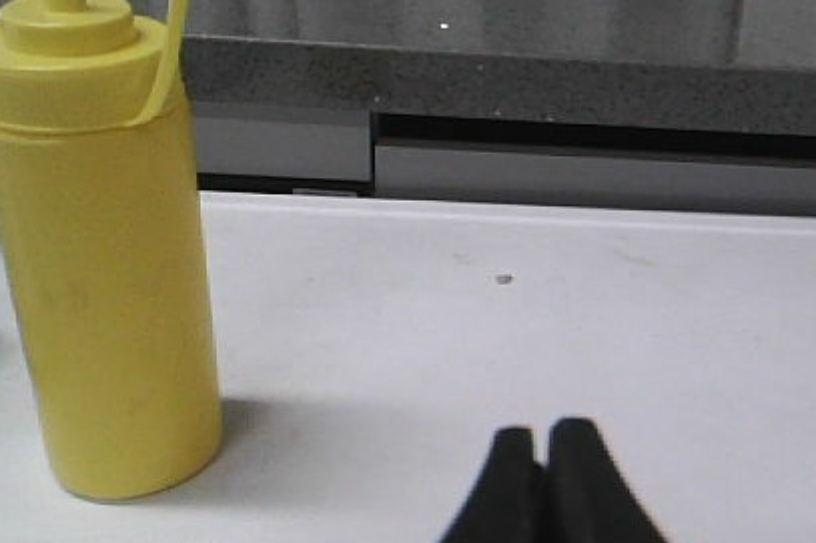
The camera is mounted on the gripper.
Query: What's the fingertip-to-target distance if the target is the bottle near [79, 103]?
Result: Around 23.7 cm to the bottle near [79, 103].
